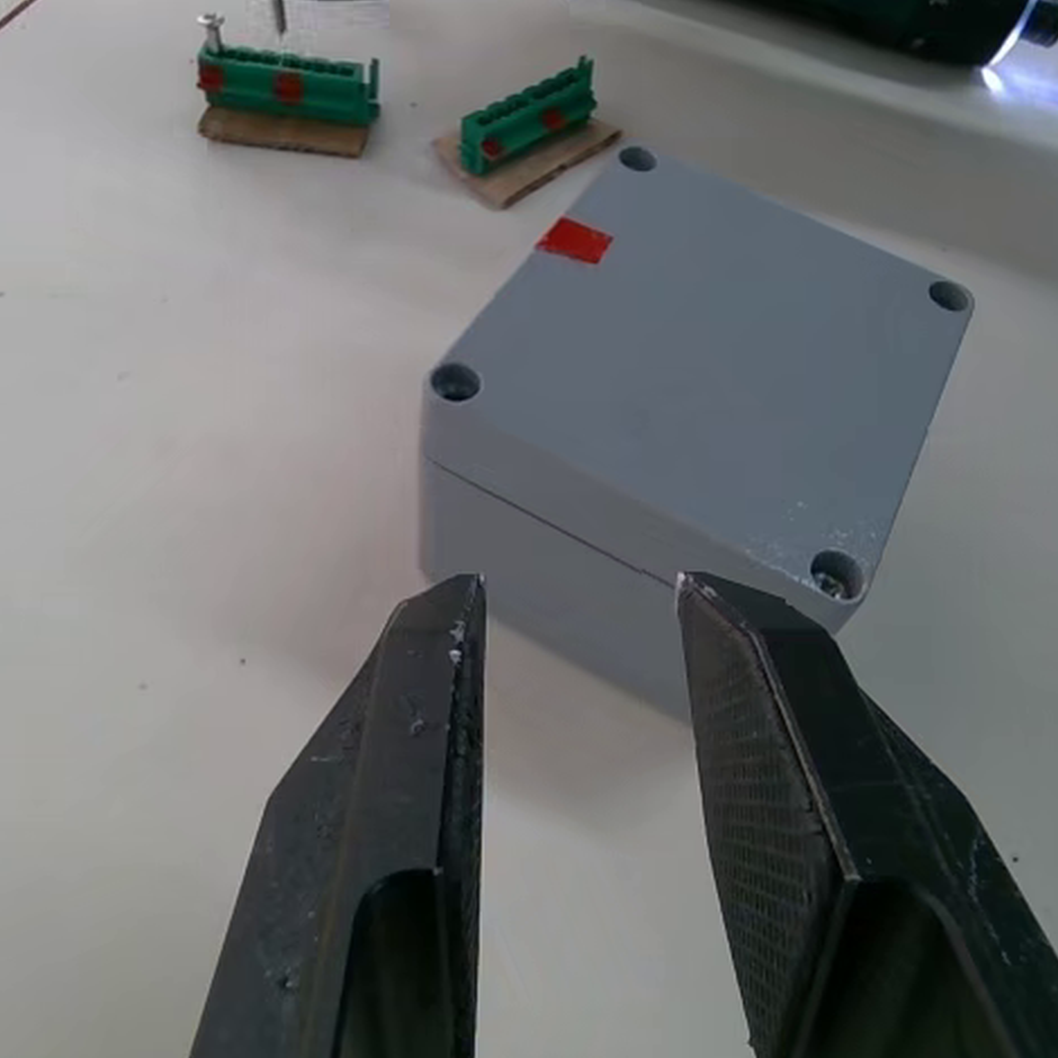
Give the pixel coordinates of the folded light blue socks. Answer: I can't find the folded light blue socks in this picture.
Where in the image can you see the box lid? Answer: [719, 365]
